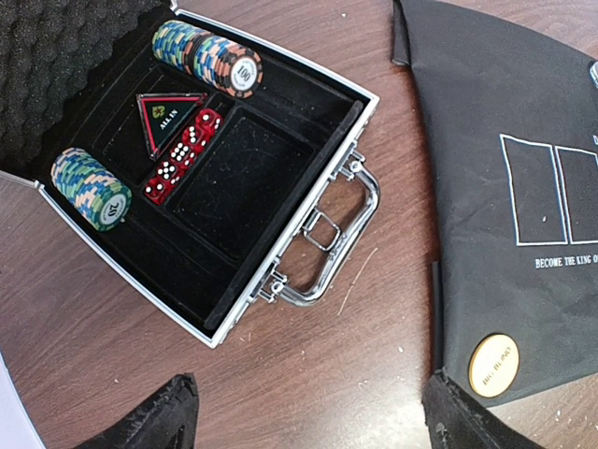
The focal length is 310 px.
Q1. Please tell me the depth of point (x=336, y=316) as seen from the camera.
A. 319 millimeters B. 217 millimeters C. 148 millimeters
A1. B

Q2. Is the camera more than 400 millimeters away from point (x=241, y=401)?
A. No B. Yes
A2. A

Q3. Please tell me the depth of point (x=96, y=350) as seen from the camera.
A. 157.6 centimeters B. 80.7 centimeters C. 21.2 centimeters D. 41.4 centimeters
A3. C

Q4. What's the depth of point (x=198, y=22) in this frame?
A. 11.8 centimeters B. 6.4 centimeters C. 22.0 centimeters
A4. C

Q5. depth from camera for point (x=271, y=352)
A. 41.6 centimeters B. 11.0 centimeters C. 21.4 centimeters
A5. C

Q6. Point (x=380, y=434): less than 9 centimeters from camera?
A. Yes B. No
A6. B

